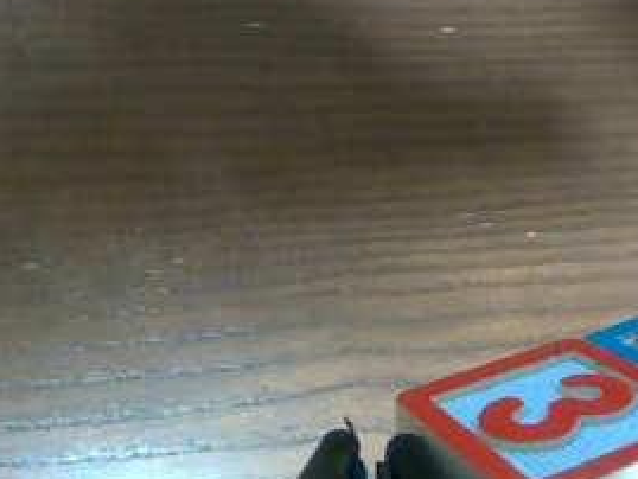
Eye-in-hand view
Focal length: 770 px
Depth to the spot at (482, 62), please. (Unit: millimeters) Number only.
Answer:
200
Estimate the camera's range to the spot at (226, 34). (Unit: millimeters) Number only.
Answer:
182
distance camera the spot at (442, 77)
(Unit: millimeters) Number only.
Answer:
197
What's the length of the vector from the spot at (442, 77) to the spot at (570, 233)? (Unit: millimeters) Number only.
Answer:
55
